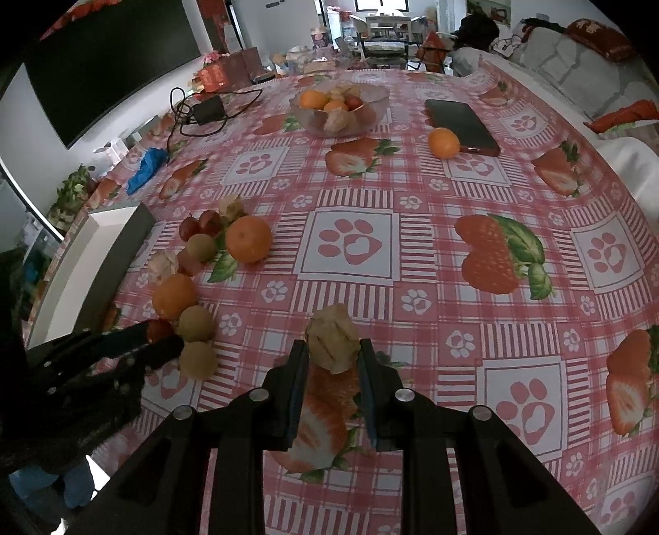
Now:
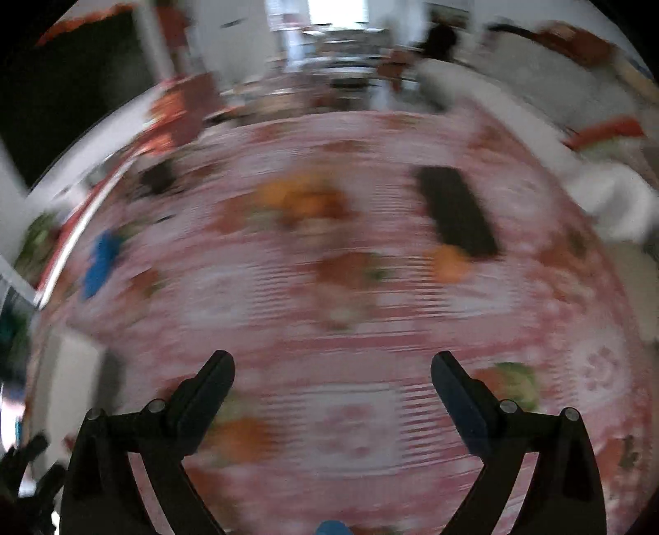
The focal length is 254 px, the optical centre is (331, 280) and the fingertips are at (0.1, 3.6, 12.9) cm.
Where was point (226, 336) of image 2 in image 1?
[252, 186]
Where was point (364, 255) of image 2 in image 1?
[376, 140]
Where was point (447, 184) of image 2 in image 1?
[456, 110]
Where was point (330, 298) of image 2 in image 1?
[344, 160]
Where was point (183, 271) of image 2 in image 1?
[221, 158]
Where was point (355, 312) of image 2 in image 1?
[363, 167]
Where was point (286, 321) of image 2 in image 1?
[305, 173]
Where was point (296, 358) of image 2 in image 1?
[308, 192]
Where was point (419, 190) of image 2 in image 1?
[432, 112]
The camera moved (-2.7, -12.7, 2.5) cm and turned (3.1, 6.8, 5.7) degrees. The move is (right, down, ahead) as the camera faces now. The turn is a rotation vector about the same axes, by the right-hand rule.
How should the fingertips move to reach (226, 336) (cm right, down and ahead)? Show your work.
In image 1: (252, 186)
Lens distortion: too large to triangulate
Depth ≈ 21.4 cm
Right of the camera ≈ -9.6 cm
Down from the camera ≈ 5.0 cm
Offset = (right, down, depth) - fingertips = (-9.6, 5.0, 21.4) - (0.1, 3.6, 12.9) = (-9.7, 1.4, 8.5) cm
Would the fingertips close on that exact spot? no
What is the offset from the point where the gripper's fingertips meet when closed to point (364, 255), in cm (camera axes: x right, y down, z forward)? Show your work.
In image 1: (376, 140)
Lens distortion: too large to triangulate
Depth ≈ 24.7 cm
Right of the camera = (x - centre x) · depth / focal length = (364 - 331) · 24.7 / 254 = 3.2 cm
Down from the camera = (y - centre y) · depth / focal length = (255 - 280) · 24.7 / 254 = -2.4 cm
Offset = (right, down, depth) - fingertips = (3.2, -2.4, 24.7) - (0.1, 3.6, 12.9) = (3.1, -6.0, 11.8) cm
Would the fingertips close on that exact spot? no
